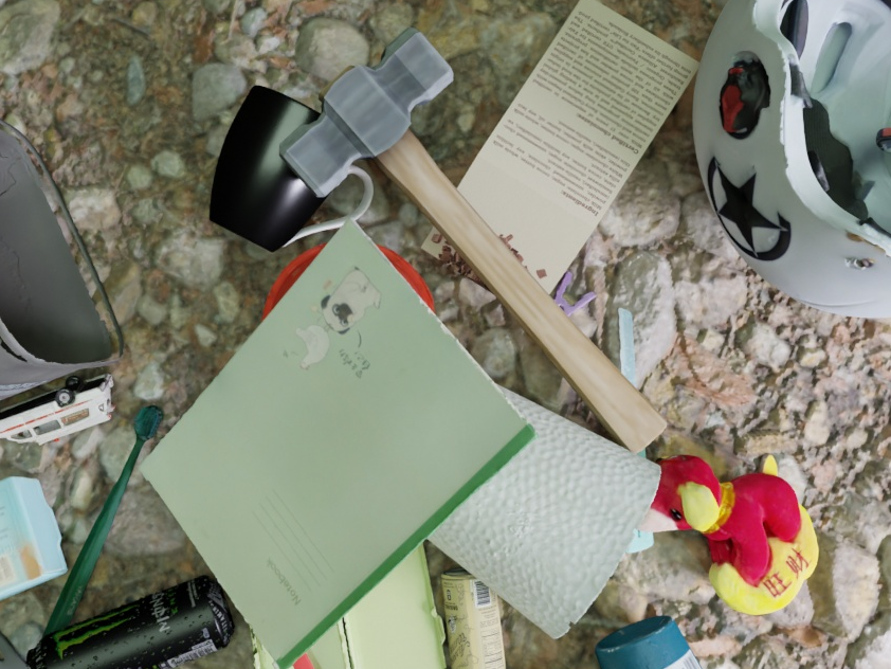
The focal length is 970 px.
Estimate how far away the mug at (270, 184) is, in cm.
70.7
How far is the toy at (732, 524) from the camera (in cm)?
67.4
